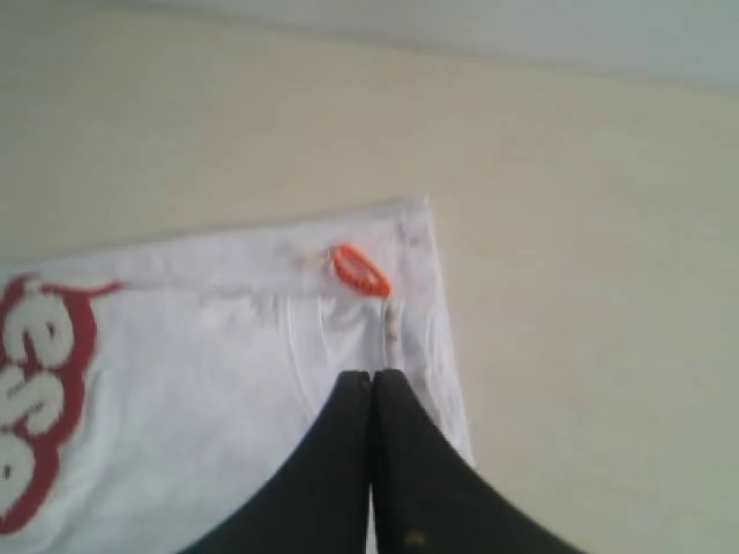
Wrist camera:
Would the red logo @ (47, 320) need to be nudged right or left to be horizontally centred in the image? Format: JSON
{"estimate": "right"}
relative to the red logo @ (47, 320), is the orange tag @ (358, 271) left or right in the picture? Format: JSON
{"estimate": "right"}
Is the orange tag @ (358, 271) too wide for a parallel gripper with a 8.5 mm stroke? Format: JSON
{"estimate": true}
